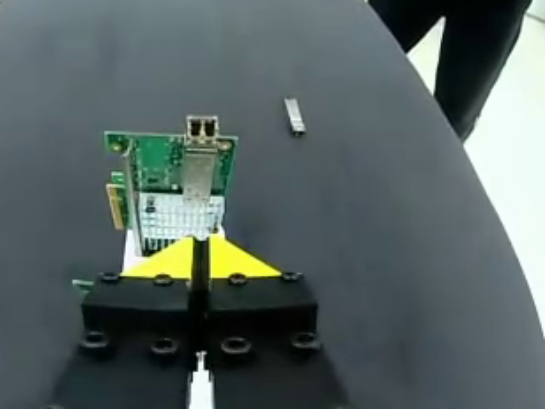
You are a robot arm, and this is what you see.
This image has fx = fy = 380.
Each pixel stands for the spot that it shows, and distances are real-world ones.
- Pixel (30, 4) and pixel (149, 245): distance? Roughly is fine.
- 49 cm
- What distance is pixel (30, 4) from the camera at? Roughly is fine.
- 44 cm
- Tell me the distance from the viewpoint to pixel (342, 262). Roughly is fine.
- 32 cm
- how far between pixel (453, 170) and pixel (342, 262)
Roughly is fine.
- 19 cm
- Please tell me the depth of pixel (453, 170) as seen from the camera. Roughly is fine.
- 40 cm
- Checking: how far is pixel (149, 245) from my camera right now? Roughly is fine.
- 23 cm
